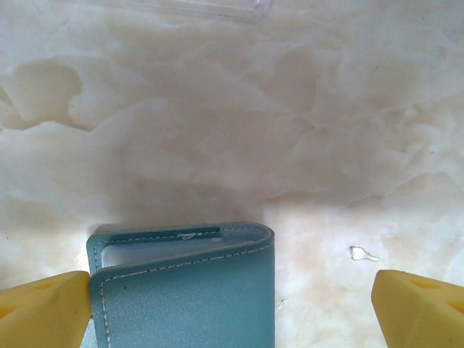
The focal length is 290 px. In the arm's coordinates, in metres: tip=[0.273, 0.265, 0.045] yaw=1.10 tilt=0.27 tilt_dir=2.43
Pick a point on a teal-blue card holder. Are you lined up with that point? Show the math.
Teal-blue card holder: at (192, 286)
Spot straight below the gripper: (231, 267)
Error right in the image ≈ -0.014 m
Error up in the image ≈ -0.005 m
Image right, in the arm's axes = (cos(yaw), sin(yaw)) = (cos(1.10), sin(1.10)) = (0.454, 0.891)
Image up, in the arm's axes = (-sin(yaw), cos(yaw)) = (-0.891, 0.454)
Move = error right * image right + error up * image up = -0.014 * (0.454, 0.891) + (-0.005) * (-0.891, 0.454) = (-0.002, -0.015) m
Goal = tip + move = (0.273, 0.265) + (-0.002, -0.015) = (0.271, 0.250) m
Distance to move = sqrt((-0.002)^2 + (-0.015)^2) = 0.015 m
Lined up (within 0.02 m)? 0.015 < 0.02, so yes
